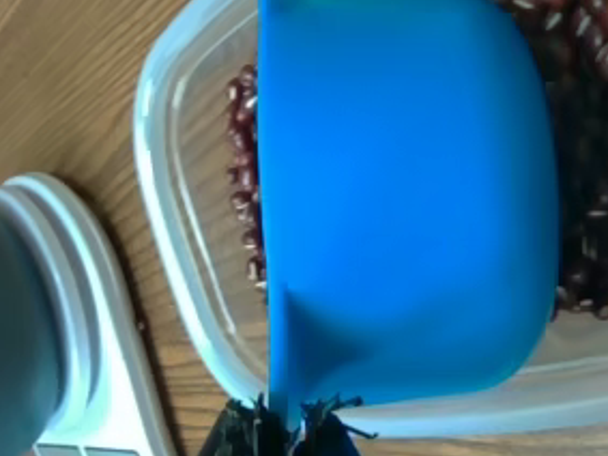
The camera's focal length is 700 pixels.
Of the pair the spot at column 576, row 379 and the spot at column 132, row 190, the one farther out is the spot at column 132, row 190.
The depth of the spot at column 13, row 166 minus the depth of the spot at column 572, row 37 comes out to 312mm.
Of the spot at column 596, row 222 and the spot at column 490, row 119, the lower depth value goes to the spot at column 490, row 119.
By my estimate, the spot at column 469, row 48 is 123mm from the camera.
